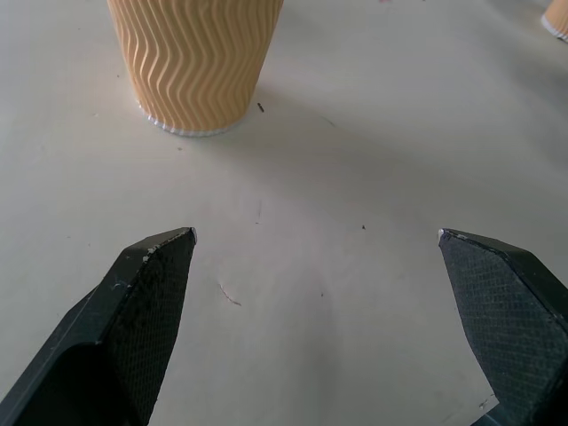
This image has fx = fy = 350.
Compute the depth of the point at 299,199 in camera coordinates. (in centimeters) Estimated at 15.8 cm.
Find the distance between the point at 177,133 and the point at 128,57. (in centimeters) Around 3.8 cm, point to point.
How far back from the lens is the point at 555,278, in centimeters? About 6.7 cm from the camera.
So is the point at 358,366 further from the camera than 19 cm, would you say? no
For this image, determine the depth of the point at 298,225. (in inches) 6.0 in or so.
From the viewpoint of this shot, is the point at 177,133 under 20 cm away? yes
